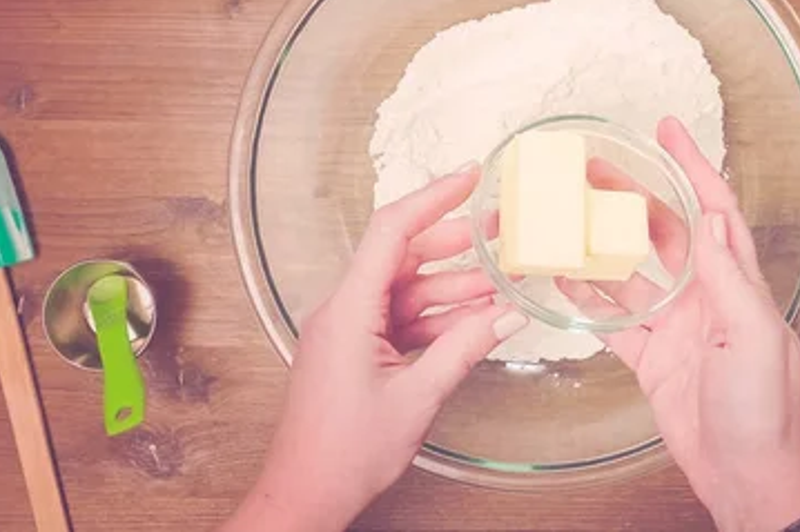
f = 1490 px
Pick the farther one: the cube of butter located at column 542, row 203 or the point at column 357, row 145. The point at column 357, row 145
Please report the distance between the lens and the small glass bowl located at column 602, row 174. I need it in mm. 622 millimeters
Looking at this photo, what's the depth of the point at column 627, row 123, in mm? 635 millimeters
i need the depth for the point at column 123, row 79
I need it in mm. 665 millimeters
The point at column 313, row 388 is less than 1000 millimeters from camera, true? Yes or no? Yes
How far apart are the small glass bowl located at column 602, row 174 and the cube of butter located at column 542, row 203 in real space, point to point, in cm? 7.3 centimeters
